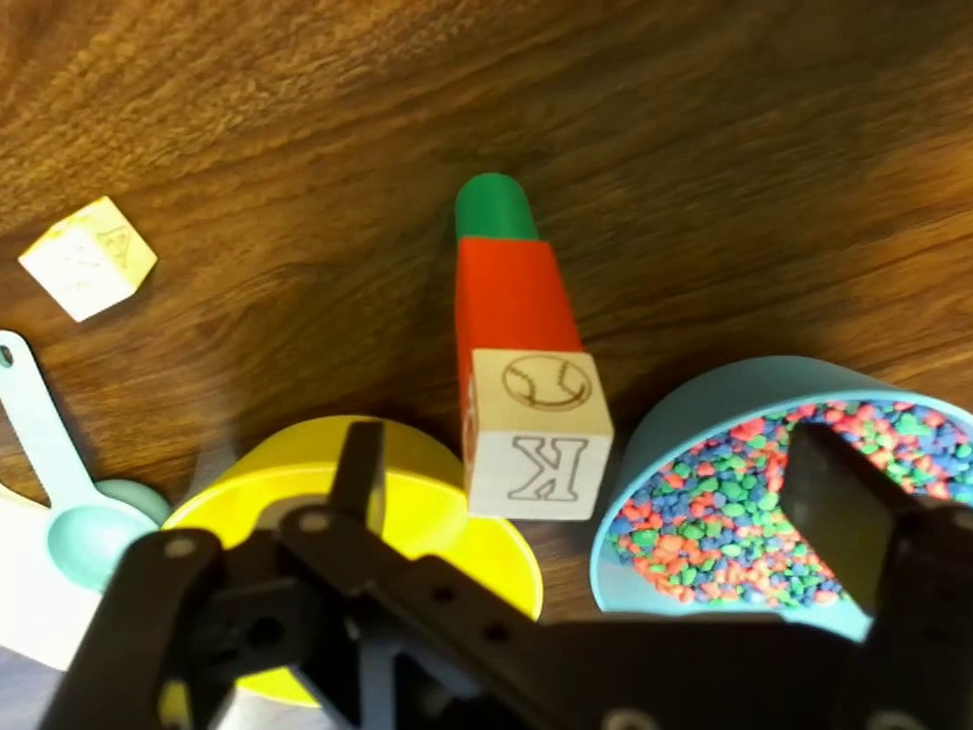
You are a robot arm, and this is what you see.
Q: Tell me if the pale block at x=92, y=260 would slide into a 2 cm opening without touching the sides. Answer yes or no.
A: No.
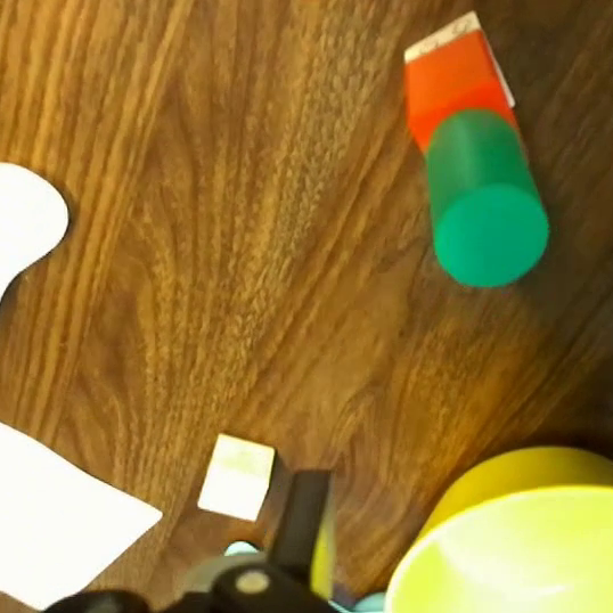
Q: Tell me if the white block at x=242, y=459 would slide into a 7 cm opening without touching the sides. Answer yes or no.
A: Yes.
